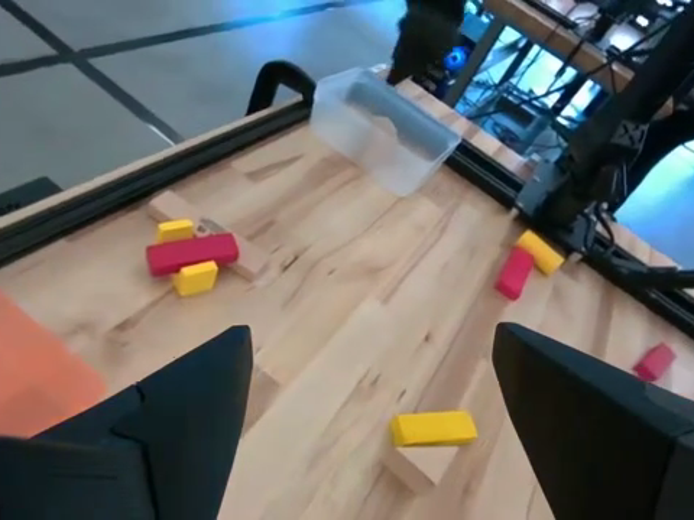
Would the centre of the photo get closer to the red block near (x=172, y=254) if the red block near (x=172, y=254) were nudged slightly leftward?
No.
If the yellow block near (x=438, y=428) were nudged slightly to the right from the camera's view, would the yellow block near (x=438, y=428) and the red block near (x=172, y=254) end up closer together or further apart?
Further apart.
